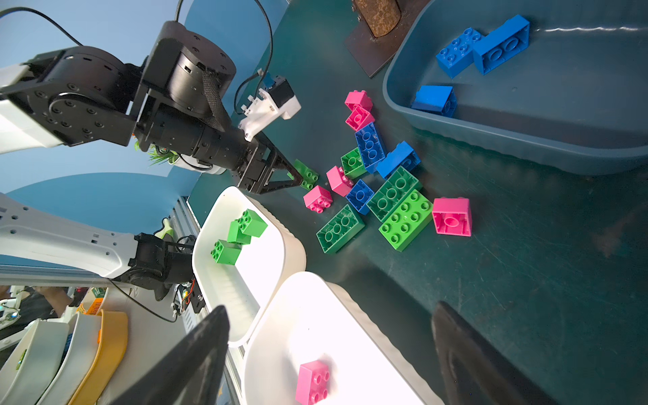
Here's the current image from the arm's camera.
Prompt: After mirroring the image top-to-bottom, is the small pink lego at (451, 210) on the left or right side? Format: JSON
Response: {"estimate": "right"}

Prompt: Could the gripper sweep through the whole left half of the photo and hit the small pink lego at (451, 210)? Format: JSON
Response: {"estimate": "no"}

